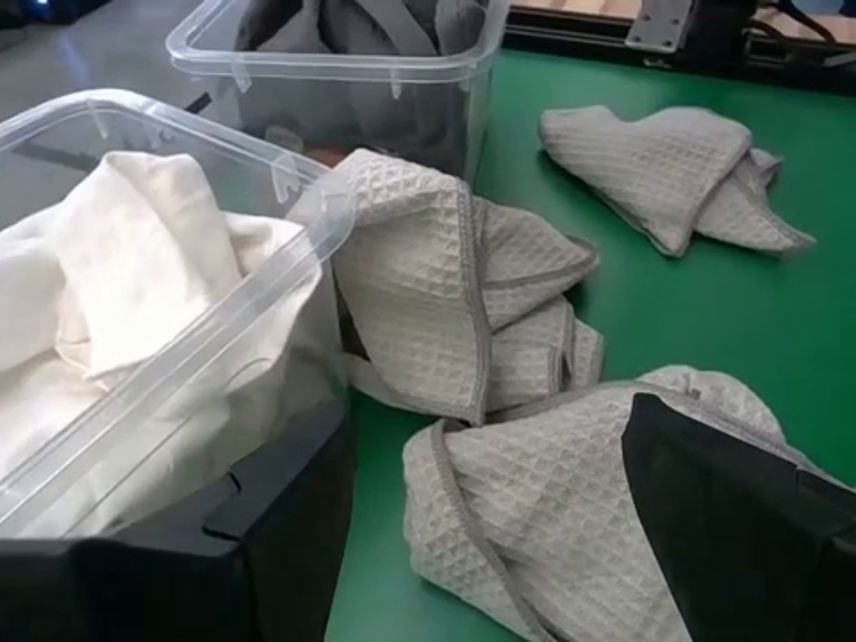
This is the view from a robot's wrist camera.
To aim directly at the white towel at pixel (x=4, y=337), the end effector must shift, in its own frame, down.
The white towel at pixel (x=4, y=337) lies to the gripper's left.
